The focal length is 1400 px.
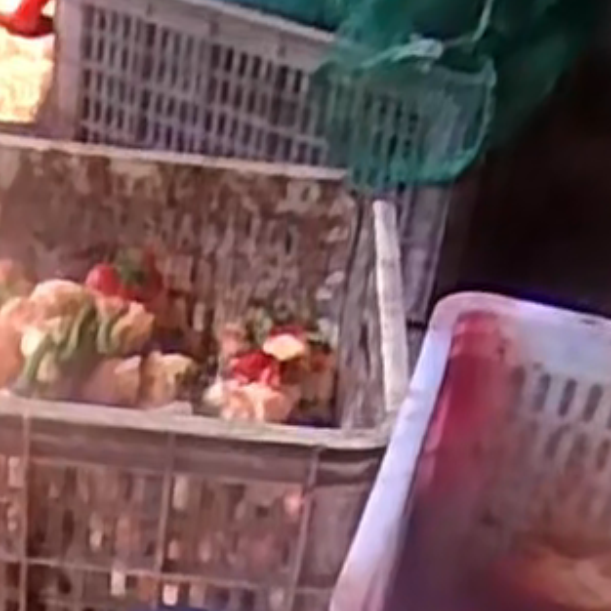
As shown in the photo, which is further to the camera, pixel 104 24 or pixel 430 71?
pixel 104 24

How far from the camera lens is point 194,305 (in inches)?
45.77

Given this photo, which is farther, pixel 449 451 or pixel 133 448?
pixel 449 451

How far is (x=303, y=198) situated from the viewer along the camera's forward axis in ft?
3.645

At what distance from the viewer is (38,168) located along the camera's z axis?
109.0cm

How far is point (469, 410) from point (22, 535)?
308mm

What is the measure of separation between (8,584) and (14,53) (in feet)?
4.799

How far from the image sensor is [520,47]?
4.537ft

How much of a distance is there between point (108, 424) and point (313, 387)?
0.340m

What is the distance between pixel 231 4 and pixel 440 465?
2.102 feet

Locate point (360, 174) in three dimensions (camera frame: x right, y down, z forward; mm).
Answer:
(53, -129, 1432)

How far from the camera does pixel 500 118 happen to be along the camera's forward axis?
4.497 ft

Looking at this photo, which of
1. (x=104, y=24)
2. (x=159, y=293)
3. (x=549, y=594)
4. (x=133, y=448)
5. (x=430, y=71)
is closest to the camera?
(x=133, y=448)

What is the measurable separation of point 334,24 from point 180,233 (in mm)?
390

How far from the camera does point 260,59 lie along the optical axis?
1.447 meters

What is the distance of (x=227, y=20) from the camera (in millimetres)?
1430

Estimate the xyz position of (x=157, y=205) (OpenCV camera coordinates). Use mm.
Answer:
(-117, -79, 1116)

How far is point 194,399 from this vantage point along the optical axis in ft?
3.378

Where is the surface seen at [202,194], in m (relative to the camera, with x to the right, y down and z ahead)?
(-0.082, -0.087, 1.117)

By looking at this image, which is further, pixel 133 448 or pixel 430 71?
pixel 430 71

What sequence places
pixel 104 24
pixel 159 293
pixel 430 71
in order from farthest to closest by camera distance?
pixel 104 24 > pixel 430 71 > pixel 159 293

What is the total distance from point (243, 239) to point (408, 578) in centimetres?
31.2

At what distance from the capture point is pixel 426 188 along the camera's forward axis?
4.580ft
